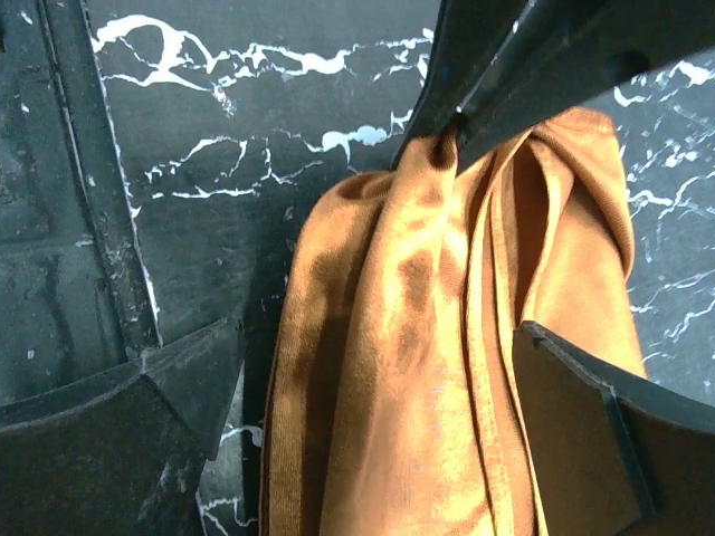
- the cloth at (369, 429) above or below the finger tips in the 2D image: below
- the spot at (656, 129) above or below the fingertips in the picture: above
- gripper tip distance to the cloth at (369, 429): 3.3 centimetres
